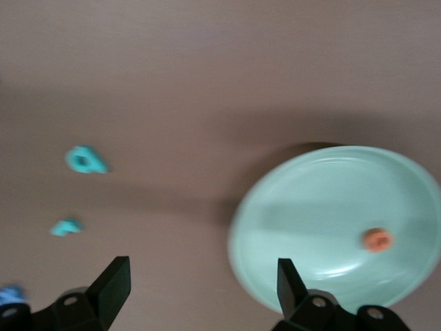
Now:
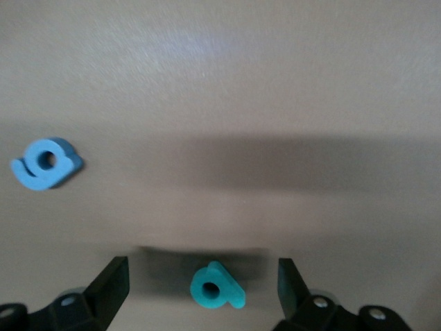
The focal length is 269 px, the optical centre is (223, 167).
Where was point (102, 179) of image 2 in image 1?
[13, 91]
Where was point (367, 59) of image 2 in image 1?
[159, 13]
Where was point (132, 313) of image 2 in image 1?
[45, 179]
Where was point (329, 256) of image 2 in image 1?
[156, 142]
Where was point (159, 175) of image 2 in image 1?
[48, 88]
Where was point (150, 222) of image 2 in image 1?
[47, 119]
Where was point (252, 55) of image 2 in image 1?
[90, 10]
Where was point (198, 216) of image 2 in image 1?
[75, 115]
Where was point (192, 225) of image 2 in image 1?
[72, 121]
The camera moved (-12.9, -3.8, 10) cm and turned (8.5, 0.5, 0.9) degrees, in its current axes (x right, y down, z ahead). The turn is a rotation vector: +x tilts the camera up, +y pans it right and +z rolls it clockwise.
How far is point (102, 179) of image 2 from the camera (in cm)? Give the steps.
In image 1: (13, 91)
Lens distortion: small
Without the rotation = (13, 91) rotated by (-8.5, -0.5, -0.9) degrees = (15, 135)
Disparity in x = 15 − 102 = -87 px
Pixels from centre = 15 − 223 = -208 px
Depth = (focal length × move right − pixels from centre × move ahead) ÷ disparity = (269 × (-12.9) − (-208) × 10) ÷ (-87) = (-3470.1 − (-2080)) ÷ (-87) = -1390.1 ÷ (-87) = 16.0 cm
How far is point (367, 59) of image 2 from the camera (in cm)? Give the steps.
In image 1: (159, 13)
Lens distortion: small
Without the rotation = (159, 13) rotated by (-8.5, -0.5, -0.9) degrees = (159, 63)
Disparity in x = 159 − 367 = -208 px
Pixels from centre = 159 − 223 = -64 px
Depth = (focal length × move right − pixels from centre × move ahead) ÷ disparity = (269 × (-12.9) − (-64) × 10) ÷ (-208) = (-3470.1 − (-640)) ÷ (-208) = -2830.1 ÷ (-208) = 13.6 cm
